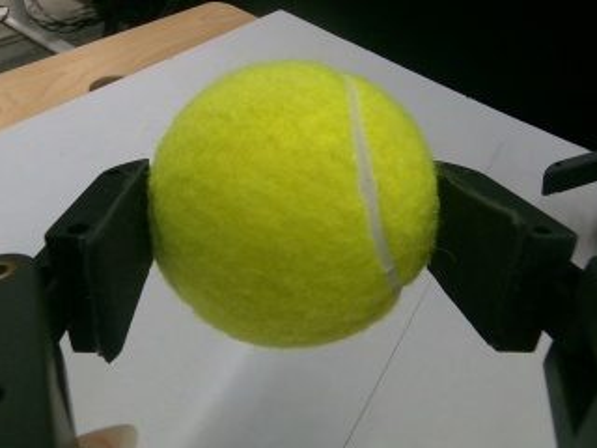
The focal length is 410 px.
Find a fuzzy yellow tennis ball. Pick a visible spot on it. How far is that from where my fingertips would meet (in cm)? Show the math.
Where the fingertips would meet: at (278, 206), depth ≈ 10.8 cm
Fuzzy yellow tennis ball: at (293, 200), depth ≈ 7.9 cm
Ahead = object depth - fingertip depth = 7.9 - 10.8 = -2.9 cm
Right of the fingertips ≈ 0.2 cm
Down from the fingertips ≈ 0.0 cm
Total distance = sqrt(ahead^2 + right^2 + down^2) = sqrt((-2.9)^2 + 0.2^2 + 0.0^2) = 2.9 cm
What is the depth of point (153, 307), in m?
0.219
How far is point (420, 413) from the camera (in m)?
0.204
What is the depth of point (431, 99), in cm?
42.3
